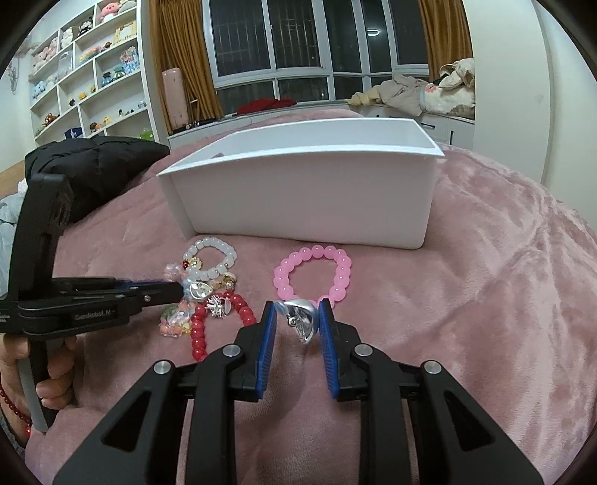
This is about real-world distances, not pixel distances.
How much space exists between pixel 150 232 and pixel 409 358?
0.348 m

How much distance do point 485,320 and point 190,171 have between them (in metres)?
0.288

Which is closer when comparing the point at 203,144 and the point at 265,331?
the point at 265,331

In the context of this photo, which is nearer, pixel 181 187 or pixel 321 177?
pixel 321 177

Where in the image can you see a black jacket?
(97, 168)

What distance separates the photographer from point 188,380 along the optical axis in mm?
66

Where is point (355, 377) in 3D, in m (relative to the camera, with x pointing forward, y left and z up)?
(0.068, -0.019, -0.045)

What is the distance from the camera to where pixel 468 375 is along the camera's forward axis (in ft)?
0.267

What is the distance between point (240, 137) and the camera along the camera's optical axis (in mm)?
342

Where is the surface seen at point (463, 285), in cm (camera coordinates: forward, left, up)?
(14.0, -12.6, -2.9)

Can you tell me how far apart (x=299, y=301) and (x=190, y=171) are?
0.185 meters

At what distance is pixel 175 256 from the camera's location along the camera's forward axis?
238 mm

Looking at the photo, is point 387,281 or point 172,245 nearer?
point 387,281

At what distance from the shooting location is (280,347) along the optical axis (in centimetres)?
13.5

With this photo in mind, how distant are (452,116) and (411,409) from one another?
5.269ft

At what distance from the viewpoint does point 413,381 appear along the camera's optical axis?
65 millimetres

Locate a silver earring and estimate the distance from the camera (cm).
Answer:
[303,320], 11.4 cm

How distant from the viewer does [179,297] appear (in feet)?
0.584

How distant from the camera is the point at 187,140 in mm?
1563
